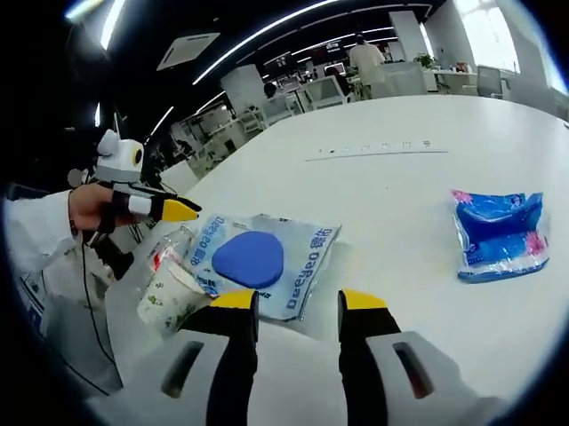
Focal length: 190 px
Is the point at x=352, y=67 nearer than 400 centimeters to the camera or not?
=> yes
At what distance from the camera does the point at x=203, y=69 appear?
=> 351.5 centimeters
Give me the depth of the point at x=276, y=243.
=> 21.3 centimeters
Which of the point at x=362, y=137 and the point at x=299, y=145 is at the front, depth-wise?
=> the point at x=362, y=137
distance camera the point at x=283, y=313
=> 13.8 centimeters
distance camera the point at x=415, y=271
=> 13.1 centimeters
